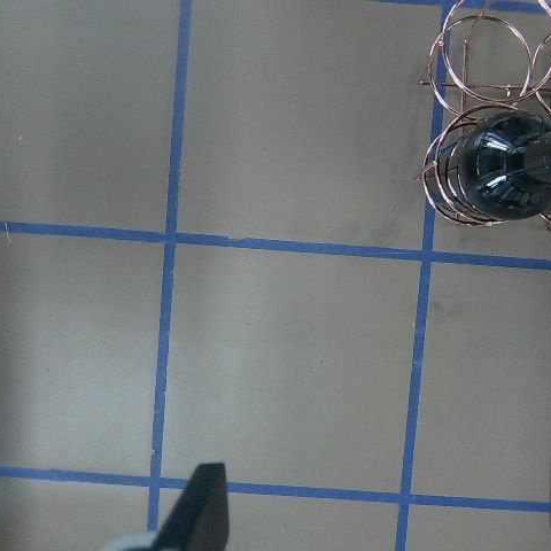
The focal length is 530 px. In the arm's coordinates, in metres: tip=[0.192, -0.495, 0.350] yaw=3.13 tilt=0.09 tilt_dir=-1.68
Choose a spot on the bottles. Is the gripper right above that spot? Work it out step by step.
Bottles: at (498, 172)
Where the gripper would land: (357, 334)
Offset right in the image: about 0.086 m
Offset up in the image: about 0.121 m
Image right, in the arm's axes = (cos(yaw), sin(yaw)) = (cos(3.13), sin(3.13)) = (-1.000, 0.012)
Image up, in the arm's axes = (-sin(yaw), cos(yaw)) = (-0.012, -1.000)
Move = offset right * image right + offset up * image up = 0.086 * (-1.000, 0.012) + 0.121 * (-0.012, -1.000) = (-0.087, -0.120) m
New position = tip + move = (0.192, -0.495) + (-0.087, -0.120) = (0.105, -0.615) m
Length of the move = sqrt((-0.087)^2 + (-0.120)^2) = 0.148 m
Lined up (within 0.02 m)? 0.148 >= 0.02, so no
